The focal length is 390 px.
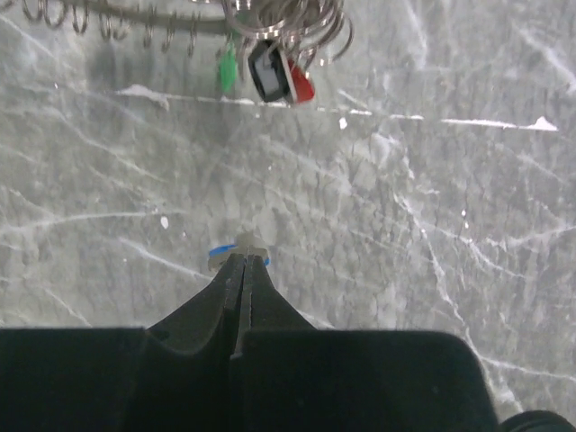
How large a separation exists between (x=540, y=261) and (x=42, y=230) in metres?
0.386

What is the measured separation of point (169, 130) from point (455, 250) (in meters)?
0.237

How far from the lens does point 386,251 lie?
0.307 m

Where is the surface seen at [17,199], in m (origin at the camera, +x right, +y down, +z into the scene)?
(-0.176, -0.011, 0.241)

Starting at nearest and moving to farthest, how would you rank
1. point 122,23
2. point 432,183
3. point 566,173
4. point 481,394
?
point 481,394 < point 122,23 < point 432,183 < point 566,173

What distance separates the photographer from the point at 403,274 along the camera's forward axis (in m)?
0.314

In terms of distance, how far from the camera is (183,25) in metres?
0.245

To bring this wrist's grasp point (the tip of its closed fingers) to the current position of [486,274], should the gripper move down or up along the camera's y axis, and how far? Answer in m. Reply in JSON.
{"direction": "down", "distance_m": 0.030}

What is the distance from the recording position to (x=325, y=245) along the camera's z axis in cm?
29.5

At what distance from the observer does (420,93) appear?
28.9 centimetres

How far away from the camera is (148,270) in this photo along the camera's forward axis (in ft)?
0.881

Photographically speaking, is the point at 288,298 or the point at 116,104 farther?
the point at 288,298

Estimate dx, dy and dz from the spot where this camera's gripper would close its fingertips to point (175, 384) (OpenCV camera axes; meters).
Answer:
(0.004, 0.001, -0.105)

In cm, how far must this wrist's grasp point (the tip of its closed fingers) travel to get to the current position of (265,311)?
6.1

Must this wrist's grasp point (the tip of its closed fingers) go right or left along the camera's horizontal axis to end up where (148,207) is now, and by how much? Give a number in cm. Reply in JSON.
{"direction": "left", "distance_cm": 7.9}

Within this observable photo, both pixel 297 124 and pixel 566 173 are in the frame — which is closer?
pixel 297 124

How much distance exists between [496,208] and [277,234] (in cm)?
17.8

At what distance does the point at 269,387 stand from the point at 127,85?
25.6cm

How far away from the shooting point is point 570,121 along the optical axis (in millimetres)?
321

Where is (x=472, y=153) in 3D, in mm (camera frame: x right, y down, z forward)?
(141, -48, 307)

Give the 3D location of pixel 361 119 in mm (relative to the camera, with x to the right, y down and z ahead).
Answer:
(52, -69, 283)

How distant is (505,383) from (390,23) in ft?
1.041

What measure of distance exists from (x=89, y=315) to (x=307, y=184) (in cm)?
18.0

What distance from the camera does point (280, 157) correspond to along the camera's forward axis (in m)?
0.275

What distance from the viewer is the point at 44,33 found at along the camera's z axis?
0.228 metres

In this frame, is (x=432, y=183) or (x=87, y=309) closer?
(x=87, y=309)

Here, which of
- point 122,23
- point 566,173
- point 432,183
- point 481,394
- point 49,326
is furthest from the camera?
point 566,173
